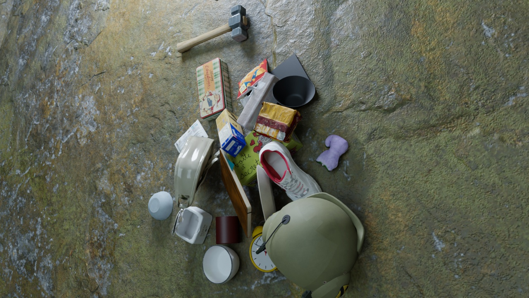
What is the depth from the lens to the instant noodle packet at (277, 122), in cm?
108.7
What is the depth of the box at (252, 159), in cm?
116.4
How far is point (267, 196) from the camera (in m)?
1.045
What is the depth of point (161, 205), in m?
1.358
